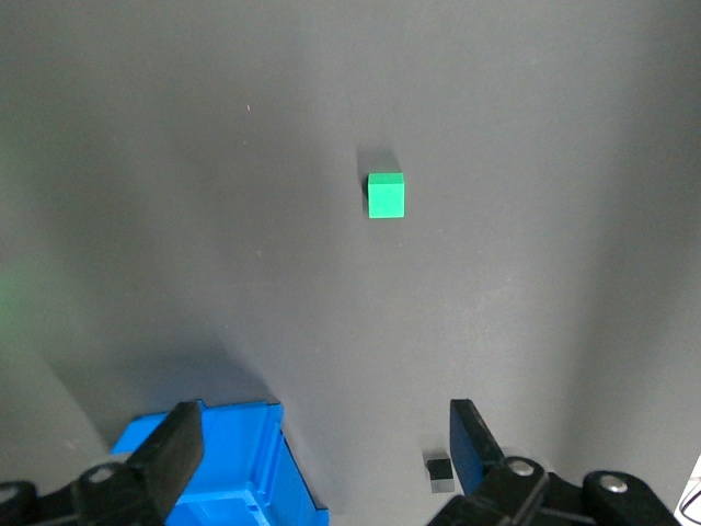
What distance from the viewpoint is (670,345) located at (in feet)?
1.725

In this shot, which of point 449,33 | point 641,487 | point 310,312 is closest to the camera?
point 641,487

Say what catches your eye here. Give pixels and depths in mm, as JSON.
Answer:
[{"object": "green cube", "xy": [387, 195], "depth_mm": 411}]

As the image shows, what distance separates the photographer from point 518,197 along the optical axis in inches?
17.21

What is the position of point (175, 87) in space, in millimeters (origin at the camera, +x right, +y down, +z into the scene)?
(-168, -170, 398)

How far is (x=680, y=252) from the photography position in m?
0.460

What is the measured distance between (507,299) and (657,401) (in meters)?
0.286

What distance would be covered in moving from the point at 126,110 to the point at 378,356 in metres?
0.400

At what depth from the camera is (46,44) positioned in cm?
38.4

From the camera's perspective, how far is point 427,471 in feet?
2.245

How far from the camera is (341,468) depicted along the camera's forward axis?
0.690 meters

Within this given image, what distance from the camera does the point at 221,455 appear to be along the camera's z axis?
53.4 centimetres

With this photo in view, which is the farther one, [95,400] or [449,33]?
[95,400]

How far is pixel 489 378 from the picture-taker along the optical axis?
22.49 inches

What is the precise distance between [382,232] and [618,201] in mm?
245

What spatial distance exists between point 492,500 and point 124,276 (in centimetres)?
52.5

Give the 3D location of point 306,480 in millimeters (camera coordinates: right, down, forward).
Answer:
(-81, 359, 712)

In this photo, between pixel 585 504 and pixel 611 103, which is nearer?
pixel 585 504
